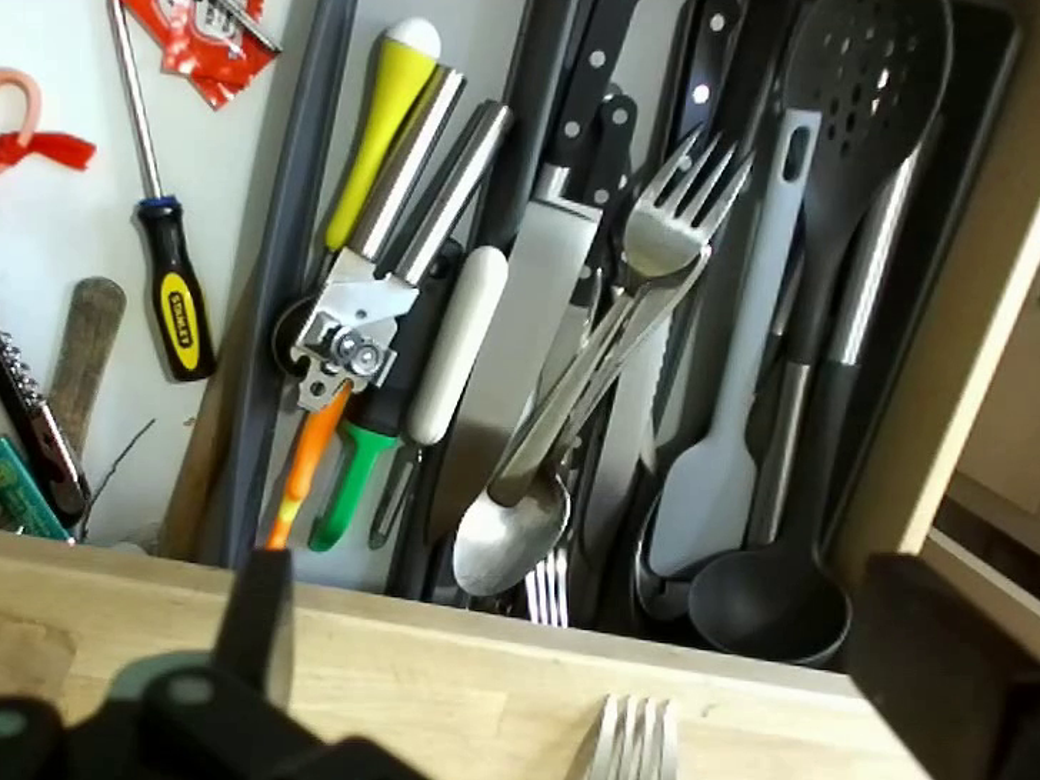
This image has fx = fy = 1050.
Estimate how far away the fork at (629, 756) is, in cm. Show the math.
Actual span ≈ 3.5 cm
Opposite edges: (594, 753), (675, 761)
Span in the image = √((675 - 594)² + (761 - 753)²) = 81 px
Depth = focal length × actual span / span in the image = 1050 × 3.5 / 81 = 45.4 cm
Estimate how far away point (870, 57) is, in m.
0.499
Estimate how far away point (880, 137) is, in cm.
51.3
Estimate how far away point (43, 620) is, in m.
0.414
